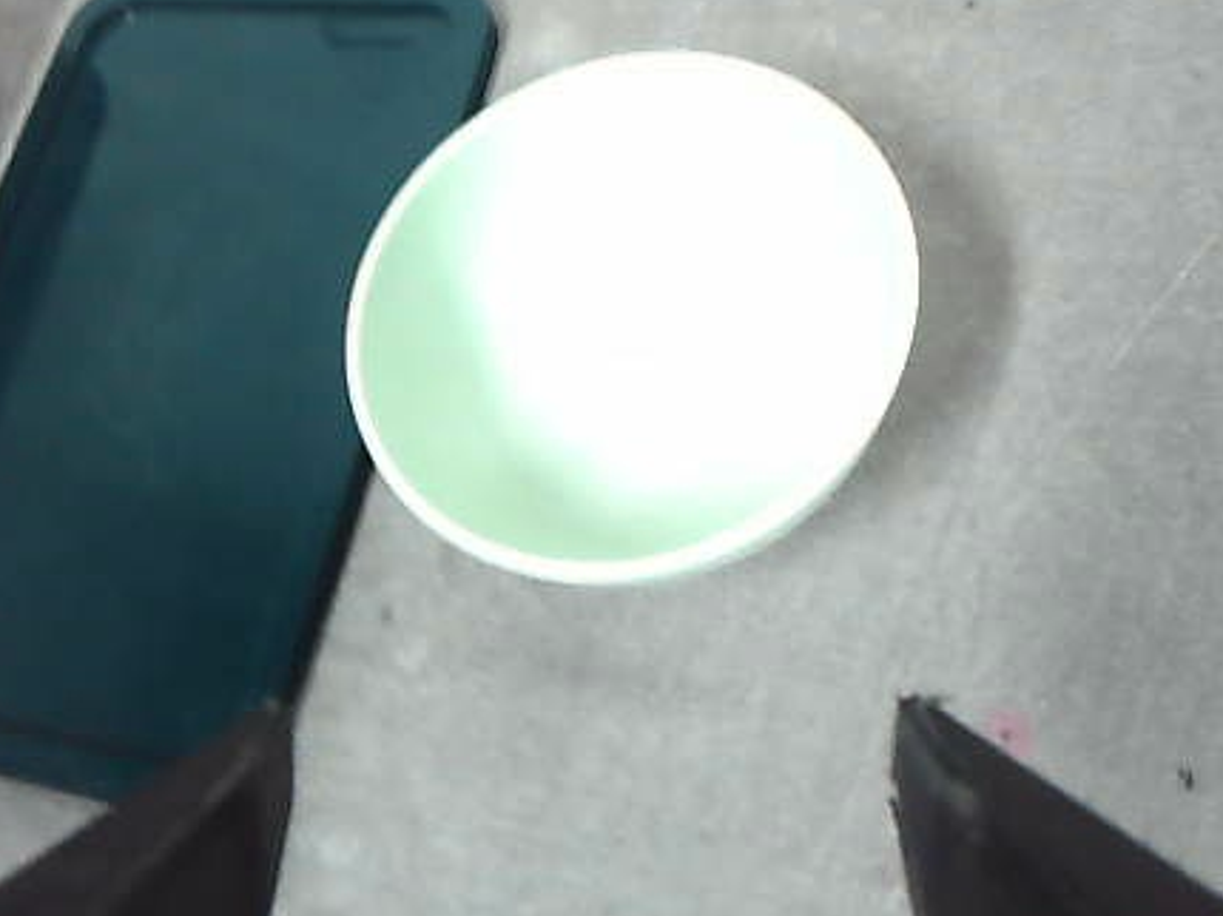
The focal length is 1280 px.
From the image, the width of the green bowl at pixel (638,317) is estimated at 14 cm.
The distance between the lens and the green bowl at pixel (638,317) is 36 cm.
Going straight from the green bowl at pixel (638,317) to the dark tray at pixel (120,411) covers 16 cm.
